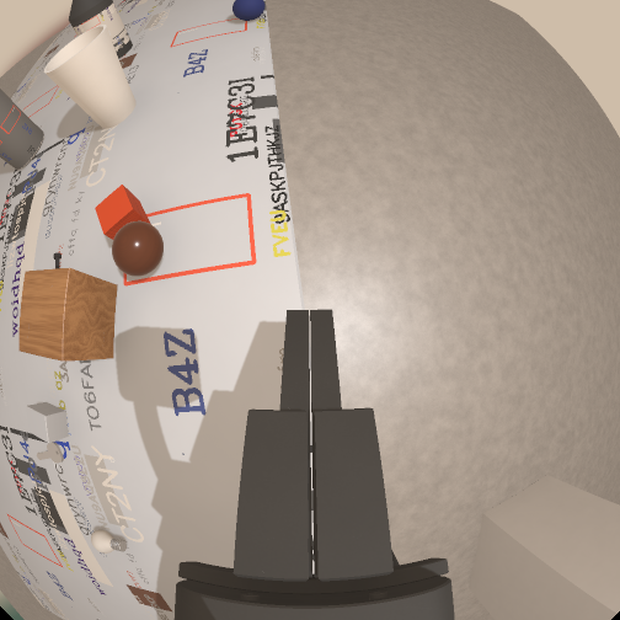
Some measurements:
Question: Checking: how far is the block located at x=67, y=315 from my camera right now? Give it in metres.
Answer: Its depth is about 0.123 m.

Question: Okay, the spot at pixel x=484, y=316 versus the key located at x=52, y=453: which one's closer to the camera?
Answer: The key located at x=52, y=453.

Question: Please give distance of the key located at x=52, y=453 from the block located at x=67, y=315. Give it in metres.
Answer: Approximately 0.175 m.

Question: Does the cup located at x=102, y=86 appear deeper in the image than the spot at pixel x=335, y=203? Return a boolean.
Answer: False

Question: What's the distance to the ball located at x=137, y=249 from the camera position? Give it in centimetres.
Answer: Looks like 15.0 cm.

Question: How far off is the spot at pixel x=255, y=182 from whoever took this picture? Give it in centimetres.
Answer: Depth: 19.6 cm.

